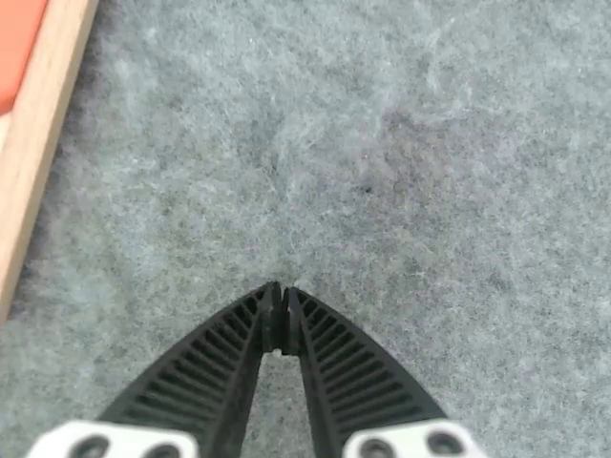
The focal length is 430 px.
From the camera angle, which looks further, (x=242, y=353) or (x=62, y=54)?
(x=62, y=54)

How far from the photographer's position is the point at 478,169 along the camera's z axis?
169 millimetres

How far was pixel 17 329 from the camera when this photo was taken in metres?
0.12

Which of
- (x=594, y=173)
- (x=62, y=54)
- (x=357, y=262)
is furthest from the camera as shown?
(x=594, y=173)

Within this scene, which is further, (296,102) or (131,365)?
(296,102)

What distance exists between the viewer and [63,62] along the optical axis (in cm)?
12.2

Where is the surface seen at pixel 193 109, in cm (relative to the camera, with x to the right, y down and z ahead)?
(-4.0, -3.9, 14.1)

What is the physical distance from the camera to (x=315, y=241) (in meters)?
0.15

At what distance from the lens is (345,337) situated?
106mm

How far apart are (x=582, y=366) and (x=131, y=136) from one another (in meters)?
0.19

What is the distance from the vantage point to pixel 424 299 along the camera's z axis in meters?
0.16

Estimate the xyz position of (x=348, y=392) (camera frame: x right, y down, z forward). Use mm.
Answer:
(7, 33, 88)

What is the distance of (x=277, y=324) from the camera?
12.2 cm

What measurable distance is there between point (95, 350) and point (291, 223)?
70 mm

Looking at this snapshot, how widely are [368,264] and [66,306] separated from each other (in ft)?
0.31

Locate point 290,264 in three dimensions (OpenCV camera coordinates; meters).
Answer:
(-0.008, 0.012, 0.144)

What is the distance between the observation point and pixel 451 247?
0.16 metres

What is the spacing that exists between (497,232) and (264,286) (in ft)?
0.31

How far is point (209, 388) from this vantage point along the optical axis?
0.09 metres

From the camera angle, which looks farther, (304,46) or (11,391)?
(304,46)

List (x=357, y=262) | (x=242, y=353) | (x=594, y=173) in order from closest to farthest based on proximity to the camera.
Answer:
(x=242, y=353)
(x=357, y=262)
(x=594, y=173)

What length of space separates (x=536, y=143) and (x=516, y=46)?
0.04 m

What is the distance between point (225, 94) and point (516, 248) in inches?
4.87
